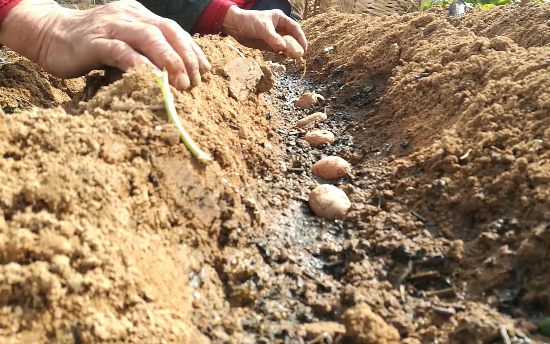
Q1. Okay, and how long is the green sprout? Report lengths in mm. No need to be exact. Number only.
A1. 92

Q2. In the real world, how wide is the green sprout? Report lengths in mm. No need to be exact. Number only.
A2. 7

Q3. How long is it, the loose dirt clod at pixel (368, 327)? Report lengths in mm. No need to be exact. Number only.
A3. 49

